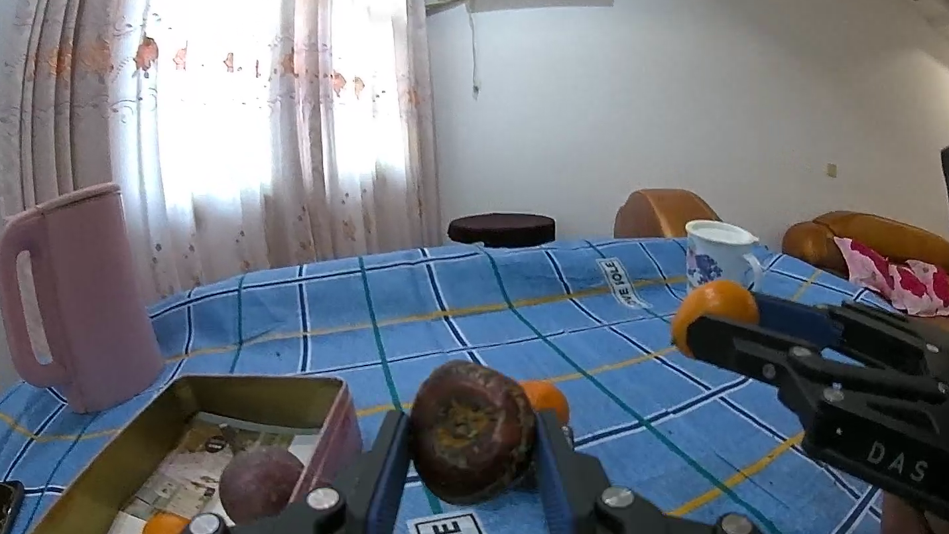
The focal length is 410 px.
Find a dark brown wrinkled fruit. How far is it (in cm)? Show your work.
Pixel: (473, 417)
Opposite edges: (472, 362), (472, 503)
Size in pixels = 503 - 362 = 141 px
Actual size: about 4.0 cm
Depth = focal length * actual size / size in pixels = 410 * 4.0 / 141 = 11.6 cm
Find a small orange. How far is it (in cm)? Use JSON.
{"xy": [719, 298], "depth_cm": 14.0}
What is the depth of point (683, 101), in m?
2.063
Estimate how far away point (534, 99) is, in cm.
230.9
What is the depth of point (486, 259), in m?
0.494
